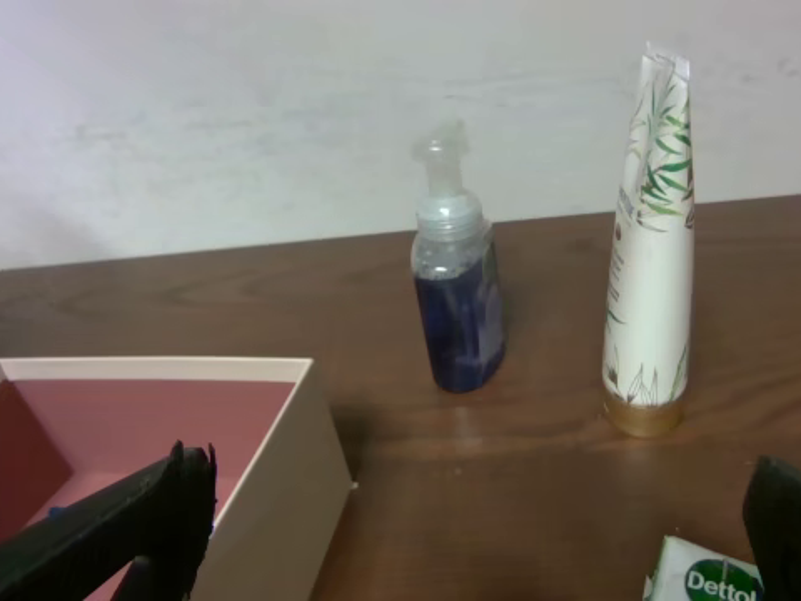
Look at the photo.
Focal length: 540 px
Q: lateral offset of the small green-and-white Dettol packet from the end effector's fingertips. Right 89 millimeters
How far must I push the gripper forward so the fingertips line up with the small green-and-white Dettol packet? 79 millimeters
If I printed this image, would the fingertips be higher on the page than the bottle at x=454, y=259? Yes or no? No
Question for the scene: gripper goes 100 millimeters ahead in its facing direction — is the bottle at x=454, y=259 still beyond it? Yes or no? Yes
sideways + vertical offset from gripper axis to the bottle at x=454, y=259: Left 15 millimeters and down 43 millimeters
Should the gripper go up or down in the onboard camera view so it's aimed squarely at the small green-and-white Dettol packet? Down
